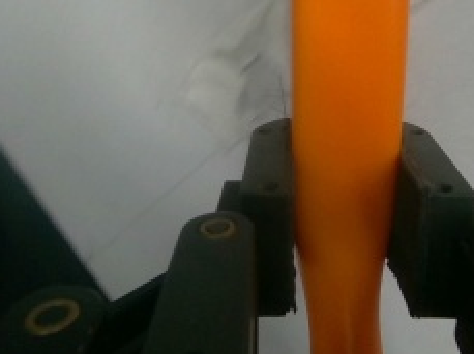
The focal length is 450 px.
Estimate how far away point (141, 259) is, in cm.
18.3
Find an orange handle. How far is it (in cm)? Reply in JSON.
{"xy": [350, 92], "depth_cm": 8.3}
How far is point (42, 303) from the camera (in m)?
0.06
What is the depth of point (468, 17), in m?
0.19
